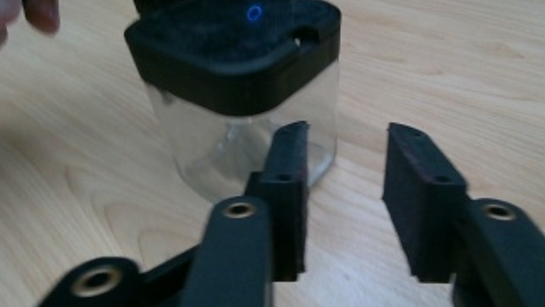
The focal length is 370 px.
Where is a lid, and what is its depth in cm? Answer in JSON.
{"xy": [233, 46], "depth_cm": 13.4}
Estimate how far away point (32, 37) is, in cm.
34.9
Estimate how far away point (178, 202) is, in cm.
19.0
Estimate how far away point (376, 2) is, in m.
0.40
